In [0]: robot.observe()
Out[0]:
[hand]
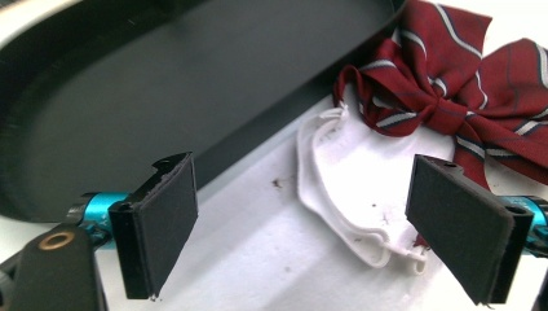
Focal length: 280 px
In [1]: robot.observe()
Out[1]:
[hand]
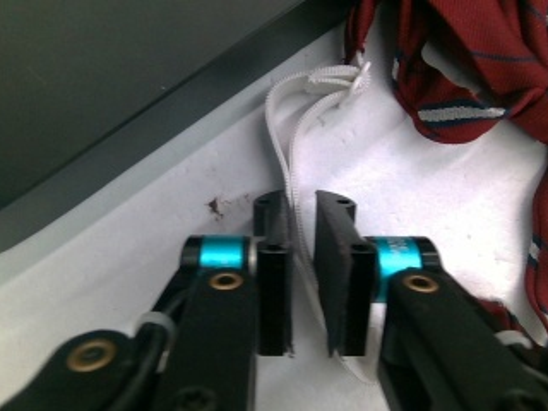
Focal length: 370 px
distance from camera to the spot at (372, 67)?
0.118m.
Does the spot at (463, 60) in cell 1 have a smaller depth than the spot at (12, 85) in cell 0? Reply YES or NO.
YES.
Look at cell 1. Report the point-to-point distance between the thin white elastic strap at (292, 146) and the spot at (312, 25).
0.034m.
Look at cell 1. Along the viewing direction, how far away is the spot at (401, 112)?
0.118m.
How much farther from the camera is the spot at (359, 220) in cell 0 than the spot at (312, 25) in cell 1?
0.042m.
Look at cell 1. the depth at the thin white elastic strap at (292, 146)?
0.112m.
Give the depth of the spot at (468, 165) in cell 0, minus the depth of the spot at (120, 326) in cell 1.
0.037m.
